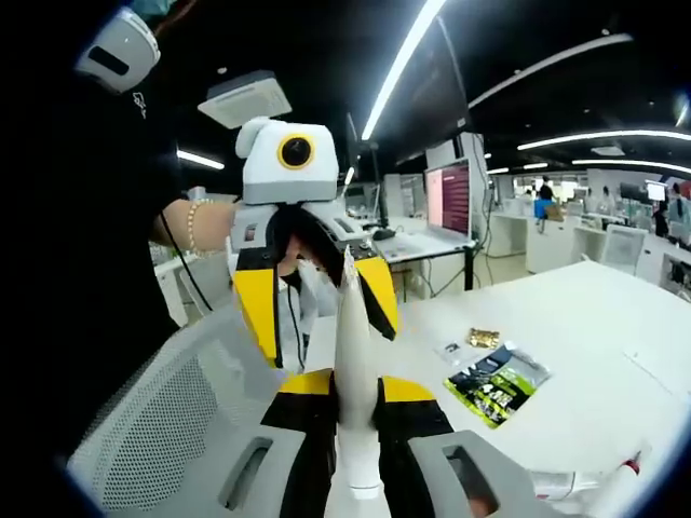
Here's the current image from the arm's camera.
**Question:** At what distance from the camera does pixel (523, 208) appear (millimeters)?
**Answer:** 2535

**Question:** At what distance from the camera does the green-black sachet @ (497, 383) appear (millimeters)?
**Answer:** 262

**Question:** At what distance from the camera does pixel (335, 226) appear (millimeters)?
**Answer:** 168

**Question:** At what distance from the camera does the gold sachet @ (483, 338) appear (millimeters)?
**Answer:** 382

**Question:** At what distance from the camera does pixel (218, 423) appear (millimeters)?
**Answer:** 190

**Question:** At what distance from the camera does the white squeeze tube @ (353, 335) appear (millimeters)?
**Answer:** 85

